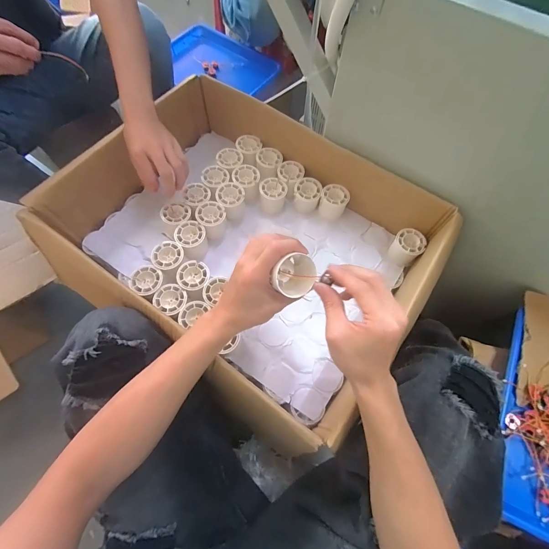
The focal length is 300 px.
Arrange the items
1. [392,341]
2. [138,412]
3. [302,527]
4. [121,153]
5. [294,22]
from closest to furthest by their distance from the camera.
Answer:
[392,341], [138,412], [302,527], [294,22], [121,153]

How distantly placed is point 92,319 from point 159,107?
1.437 feet

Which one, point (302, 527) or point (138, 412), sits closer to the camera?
point (138, 412)

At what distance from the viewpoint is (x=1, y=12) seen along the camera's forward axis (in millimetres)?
578

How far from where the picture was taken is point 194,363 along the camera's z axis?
13.65 inches

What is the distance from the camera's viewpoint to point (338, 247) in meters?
0.59

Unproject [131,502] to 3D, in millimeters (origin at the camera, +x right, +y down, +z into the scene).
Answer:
(-176, 281, 367)

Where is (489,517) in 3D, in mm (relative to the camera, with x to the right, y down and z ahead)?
(238, 269, 330)

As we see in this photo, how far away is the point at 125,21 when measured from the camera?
0.50 m

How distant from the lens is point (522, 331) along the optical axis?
1.629ft

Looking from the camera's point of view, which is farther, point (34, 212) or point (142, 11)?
point (142, 11)

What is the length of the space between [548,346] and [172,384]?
23.05 inches

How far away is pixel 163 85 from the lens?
0.68 metres

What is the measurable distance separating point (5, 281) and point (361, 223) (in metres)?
0.80

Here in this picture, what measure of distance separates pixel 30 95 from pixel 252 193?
0.61 m

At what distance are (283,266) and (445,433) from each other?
0.27 m

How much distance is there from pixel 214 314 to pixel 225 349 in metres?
0.12

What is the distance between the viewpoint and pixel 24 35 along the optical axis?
19.18 inches

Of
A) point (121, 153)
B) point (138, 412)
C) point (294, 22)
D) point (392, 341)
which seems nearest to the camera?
point (392, 341)

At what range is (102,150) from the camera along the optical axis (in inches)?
20.77

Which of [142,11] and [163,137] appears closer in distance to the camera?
[163,137]

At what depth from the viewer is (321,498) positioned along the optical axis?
1.275 ft

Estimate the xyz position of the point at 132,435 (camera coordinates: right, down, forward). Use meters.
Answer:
(-0.152, 0.172, 0.319)
